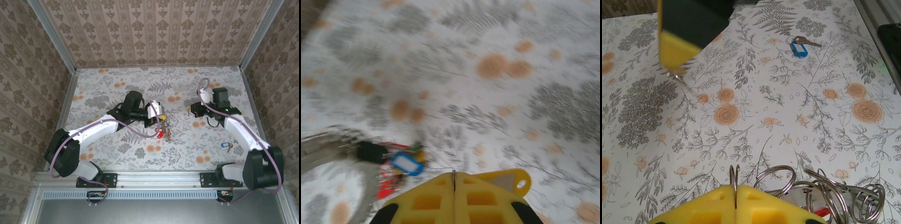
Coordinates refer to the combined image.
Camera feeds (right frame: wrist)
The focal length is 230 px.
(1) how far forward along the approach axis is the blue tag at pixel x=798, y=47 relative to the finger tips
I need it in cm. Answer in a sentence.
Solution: The forward offset of the blue tag at pixel x=798, y=47 from the gripper's fingertips along the approach axis is 36.0 centimetres.
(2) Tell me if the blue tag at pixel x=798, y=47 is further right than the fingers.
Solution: Yes
